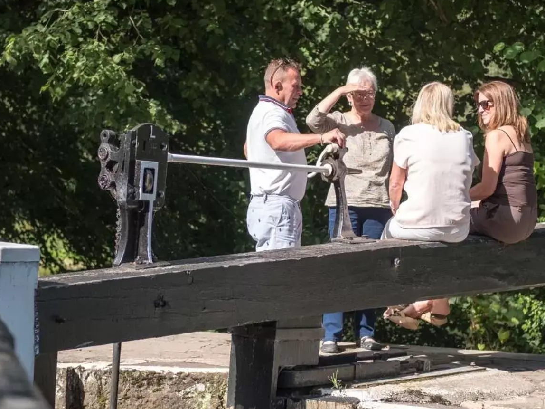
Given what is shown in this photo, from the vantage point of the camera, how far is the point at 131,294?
4172 mm

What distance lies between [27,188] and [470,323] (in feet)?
13.4

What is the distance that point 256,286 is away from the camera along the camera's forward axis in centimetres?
461

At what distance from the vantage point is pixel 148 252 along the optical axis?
14.3ft

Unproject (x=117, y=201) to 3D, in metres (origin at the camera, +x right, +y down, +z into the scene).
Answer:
(-0.64, -0.01, 4.42)

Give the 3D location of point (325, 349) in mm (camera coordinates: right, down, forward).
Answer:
(271, 743, 5559)

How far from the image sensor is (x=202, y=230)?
9501mm

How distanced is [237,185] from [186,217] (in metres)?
0.61

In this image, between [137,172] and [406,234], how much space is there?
4.85 ft

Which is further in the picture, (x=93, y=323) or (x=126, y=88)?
(x=126, y=88)

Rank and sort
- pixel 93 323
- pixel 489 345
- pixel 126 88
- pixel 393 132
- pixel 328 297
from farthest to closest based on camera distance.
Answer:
pixel 489 345 → pixel 126 88 → pixel 393 132 → pixel 328 297 → pixel 93 323

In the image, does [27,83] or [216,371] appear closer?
[216,371]

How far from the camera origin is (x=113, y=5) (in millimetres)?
8373

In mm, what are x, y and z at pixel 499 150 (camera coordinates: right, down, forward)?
(1103, -261, 5369)

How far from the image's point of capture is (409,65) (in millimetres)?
8883

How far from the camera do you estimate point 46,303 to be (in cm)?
388

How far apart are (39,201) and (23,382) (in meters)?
8.62

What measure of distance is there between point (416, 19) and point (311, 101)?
3.64 feet

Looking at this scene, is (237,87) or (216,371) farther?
(237,87)

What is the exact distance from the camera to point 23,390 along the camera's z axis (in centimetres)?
125

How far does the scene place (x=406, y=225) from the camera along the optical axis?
5223 mm

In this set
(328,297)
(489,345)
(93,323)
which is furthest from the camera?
(489,345)

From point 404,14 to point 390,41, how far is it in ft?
0.75
